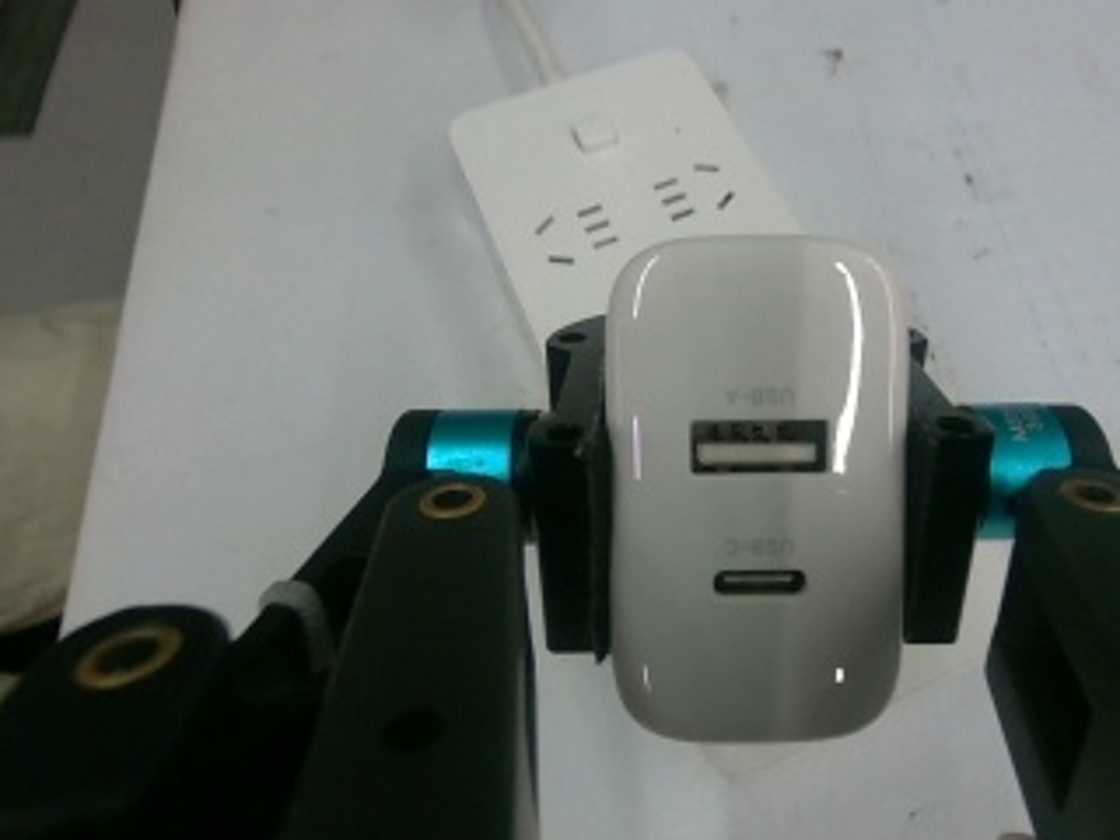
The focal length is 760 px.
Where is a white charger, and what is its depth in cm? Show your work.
Location: (750, 509)
Endpoints: (757, 236), (757, 740)
Apparent size = 740 − 236 = 504 px
Physical size ≈ 6.1 cm
Distance = focal length × physical size / apparent size = 760 × 6.1 / 504 = 9.2 cm
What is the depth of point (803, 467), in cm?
9.0
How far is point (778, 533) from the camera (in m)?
0.090
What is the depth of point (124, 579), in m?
0.214
